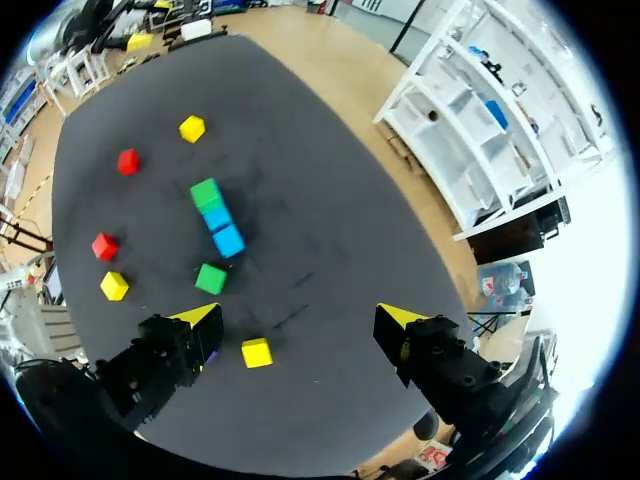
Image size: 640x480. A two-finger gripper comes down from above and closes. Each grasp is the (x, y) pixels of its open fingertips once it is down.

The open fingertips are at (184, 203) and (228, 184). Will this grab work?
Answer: Yes

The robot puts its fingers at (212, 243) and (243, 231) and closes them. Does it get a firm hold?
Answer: Yes

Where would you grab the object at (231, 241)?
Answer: [[187, 223], [239, 198]]

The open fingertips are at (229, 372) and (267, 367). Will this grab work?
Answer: No

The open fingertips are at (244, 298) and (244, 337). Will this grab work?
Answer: No

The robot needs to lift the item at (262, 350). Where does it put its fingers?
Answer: [[237, 353], [275, 346]]

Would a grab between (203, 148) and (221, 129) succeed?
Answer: No

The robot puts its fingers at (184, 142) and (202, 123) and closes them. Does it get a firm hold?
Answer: Yes

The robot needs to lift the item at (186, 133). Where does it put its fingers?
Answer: [[181, 148], [200, 117]]

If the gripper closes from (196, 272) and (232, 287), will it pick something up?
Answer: Yes

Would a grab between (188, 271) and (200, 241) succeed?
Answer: No

